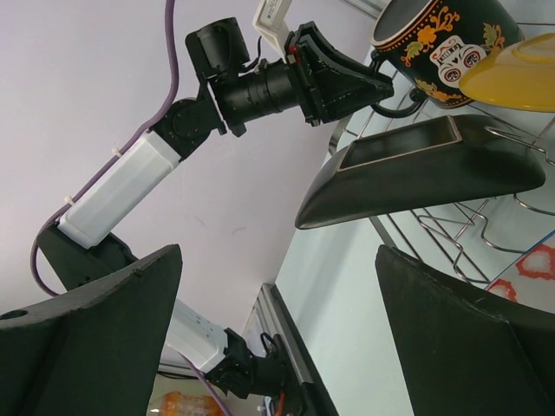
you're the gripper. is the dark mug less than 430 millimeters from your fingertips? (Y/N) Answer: Y.
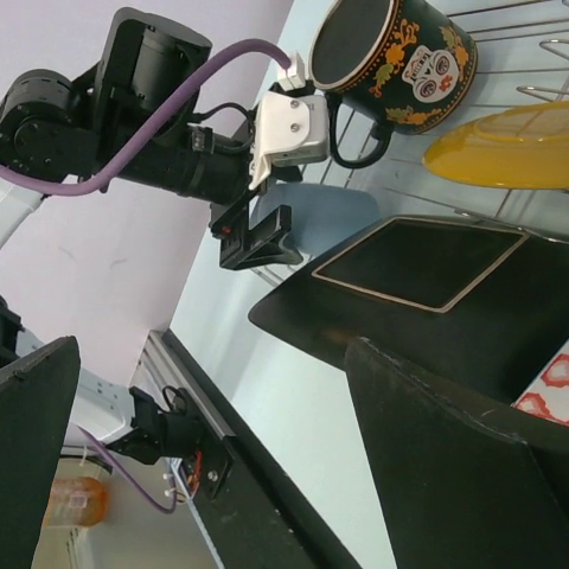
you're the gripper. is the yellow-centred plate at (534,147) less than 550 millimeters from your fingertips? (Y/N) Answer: Y.
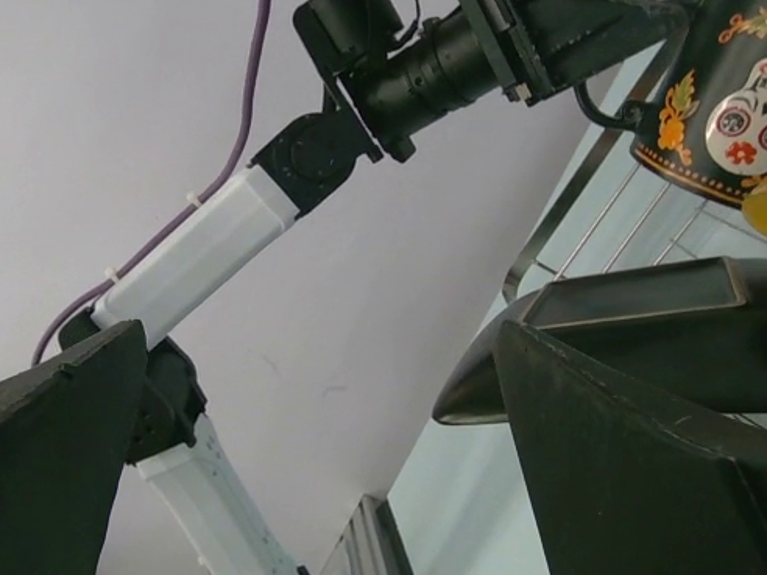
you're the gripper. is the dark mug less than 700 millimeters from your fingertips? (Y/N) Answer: Y.
